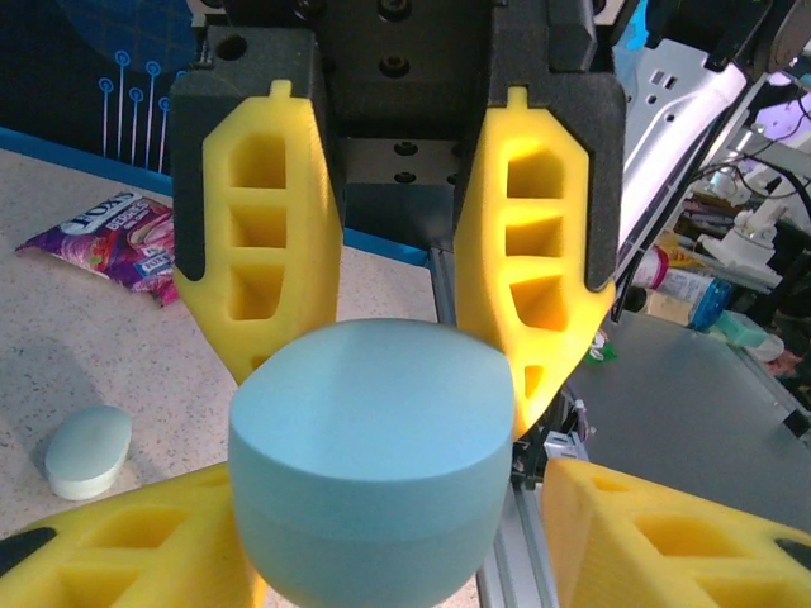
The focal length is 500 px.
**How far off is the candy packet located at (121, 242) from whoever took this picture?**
18.1 in.

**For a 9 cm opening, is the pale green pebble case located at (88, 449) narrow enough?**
Yep.

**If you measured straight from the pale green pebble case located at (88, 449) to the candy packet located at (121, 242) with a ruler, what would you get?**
8.8 in.

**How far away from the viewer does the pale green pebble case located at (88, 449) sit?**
12.0 in.

